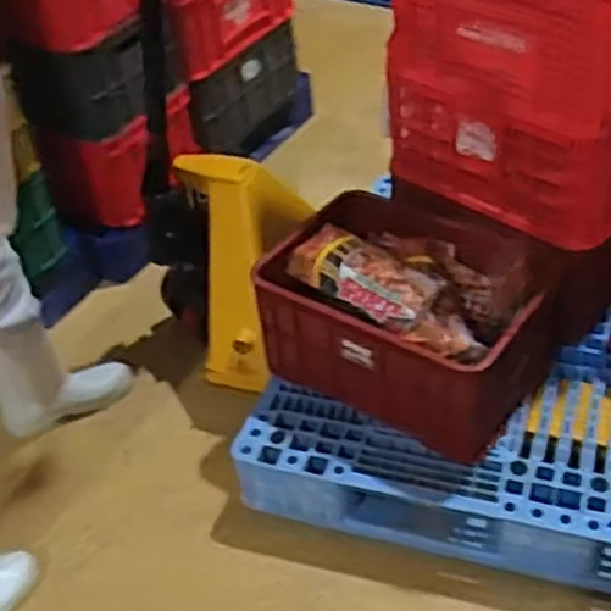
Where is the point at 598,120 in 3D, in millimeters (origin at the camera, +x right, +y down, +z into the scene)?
(486, -308, 1459)

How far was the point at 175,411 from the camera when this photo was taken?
196.4 cm

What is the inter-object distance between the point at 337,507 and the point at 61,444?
62.7cm

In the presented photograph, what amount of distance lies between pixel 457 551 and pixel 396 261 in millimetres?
530

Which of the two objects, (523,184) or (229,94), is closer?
(523,184)

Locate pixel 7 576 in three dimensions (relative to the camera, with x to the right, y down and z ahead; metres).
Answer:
(-0.528, 0.481, 1.661)

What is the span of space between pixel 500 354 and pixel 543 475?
9.63 inches

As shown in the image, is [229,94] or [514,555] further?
[229,94]

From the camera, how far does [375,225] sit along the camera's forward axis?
174.4 cm

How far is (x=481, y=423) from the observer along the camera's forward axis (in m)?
1.579

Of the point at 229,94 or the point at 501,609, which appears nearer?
the point at 501,609

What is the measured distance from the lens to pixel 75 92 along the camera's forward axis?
2.074 m

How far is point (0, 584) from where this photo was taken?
5.429ft

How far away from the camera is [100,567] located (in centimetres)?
174.1

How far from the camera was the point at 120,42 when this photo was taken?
2.076 m

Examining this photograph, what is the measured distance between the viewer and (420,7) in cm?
161.4

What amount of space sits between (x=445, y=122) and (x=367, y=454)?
0.637 metres

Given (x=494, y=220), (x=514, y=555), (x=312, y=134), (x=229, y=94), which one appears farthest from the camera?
(x=312, y=134)

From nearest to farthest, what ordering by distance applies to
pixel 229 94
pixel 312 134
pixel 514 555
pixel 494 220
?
pixel 514 555 < pixel 494 220 < pixel 229 94 < pixel 312 134

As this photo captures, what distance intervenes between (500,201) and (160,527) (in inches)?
35.63

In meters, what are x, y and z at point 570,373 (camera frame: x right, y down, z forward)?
(0.511, 0.132, 1.714)

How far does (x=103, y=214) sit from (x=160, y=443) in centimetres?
59.8

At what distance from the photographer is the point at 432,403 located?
5.183 ft
